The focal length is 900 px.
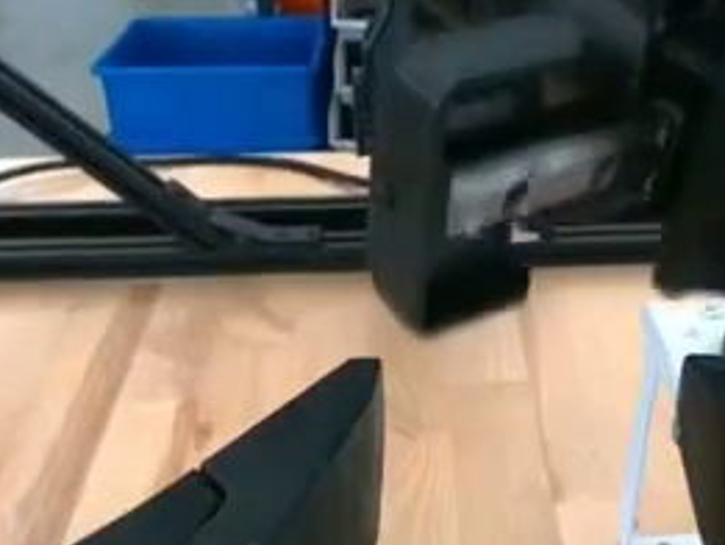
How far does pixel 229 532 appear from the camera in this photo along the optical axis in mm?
65

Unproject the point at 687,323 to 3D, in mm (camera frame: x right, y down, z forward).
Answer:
(123, 19, 328)

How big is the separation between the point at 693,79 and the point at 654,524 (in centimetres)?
31.5

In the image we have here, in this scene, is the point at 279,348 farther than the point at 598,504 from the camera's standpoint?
Yes

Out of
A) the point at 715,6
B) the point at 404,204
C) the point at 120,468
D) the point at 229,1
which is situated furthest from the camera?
the point at 229,1

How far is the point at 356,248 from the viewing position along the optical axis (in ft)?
2.000

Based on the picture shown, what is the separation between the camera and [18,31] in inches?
132.26

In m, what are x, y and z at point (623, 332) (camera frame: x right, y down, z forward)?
(0.163, 0.037, 0.545)

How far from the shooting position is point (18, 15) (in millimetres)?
3516

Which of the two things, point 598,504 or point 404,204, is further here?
point 598,504

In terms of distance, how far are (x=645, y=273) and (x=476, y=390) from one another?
0.168 meters

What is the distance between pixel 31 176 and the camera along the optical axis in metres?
0.734

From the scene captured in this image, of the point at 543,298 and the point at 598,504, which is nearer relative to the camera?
the point at 598,504

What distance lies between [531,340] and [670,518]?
151mm

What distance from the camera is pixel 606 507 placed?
0.432 metres

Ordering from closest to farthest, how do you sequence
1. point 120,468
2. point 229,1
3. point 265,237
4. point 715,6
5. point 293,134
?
point 715,6
point 120,468
point 265,237
point 293,134
point 229,1

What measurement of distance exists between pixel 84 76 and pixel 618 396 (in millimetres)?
2752

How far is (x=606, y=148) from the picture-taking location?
16.0 cm

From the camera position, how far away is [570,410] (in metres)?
0.491

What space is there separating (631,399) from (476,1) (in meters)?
0.331

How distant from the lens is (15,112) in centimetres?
55.9

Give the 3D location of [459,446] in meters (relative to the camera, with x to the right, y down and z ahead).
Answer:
(0.053, 0.091, 0.475)

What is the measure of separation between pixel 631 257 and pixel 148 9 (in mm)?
3229
